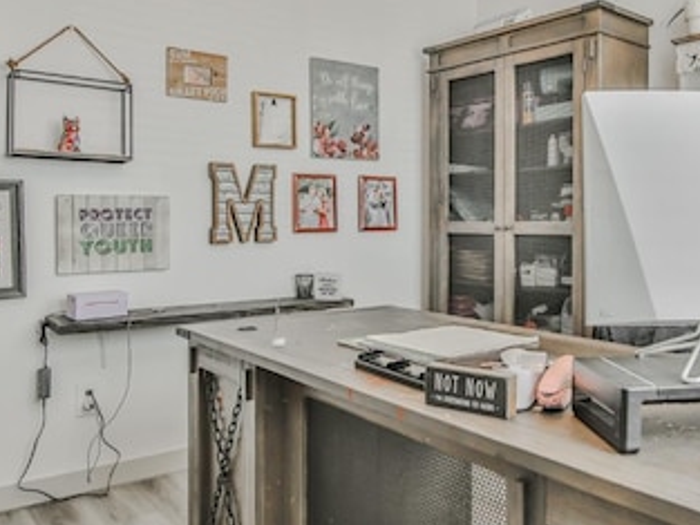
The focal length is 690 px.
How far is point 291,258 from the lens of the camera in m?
3.57

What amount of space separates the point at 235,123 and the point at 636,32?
76.0 inches

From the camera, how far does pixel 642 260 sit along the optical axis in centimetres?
101

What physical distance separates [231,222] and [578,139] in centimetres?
165

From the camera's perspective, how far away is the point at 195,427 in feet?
6.78

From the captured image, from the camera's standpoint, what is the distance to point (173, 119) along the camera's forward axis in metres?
3.24

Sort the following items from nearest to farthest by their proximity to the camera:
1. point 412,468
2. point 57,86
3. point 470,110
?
point 412,468, point 57,86, point 470,110

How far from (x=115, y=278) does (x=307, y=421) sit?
5.68ft

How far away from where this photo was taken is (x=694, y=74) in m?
2.72

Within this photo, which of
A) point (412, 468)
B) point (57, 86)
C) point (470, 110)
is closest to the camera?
point (412, 468)

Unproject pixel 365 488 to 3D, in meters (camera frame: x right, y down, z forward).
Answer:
(0.05, 0.50, 1.60)

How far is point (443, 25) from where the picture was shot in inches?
159

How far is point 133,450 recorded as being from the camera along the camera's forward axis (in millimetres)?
3241

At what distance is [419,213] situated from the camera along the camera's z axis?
13.1 feet

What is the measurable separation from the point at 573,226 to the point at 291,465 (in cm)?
184

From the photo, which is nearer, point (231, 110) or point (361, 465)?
point (361, 465)

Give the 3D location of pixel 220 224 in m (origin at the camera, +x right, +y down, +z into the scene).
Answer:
(-0.57, -0.18, 3.35)

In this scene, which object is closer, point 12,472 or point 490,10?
point 12,472

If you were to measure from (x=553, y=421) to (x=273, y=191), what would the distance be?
8.47ft

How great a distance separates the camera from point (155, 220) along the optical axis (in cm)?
322

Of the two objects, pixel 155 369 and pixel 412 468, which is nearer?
pixel 412 468

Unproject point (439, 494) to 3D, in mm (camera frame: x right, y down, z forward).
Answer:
(184, 457, 1390)

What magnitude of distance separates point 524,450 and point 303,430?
2.65ft
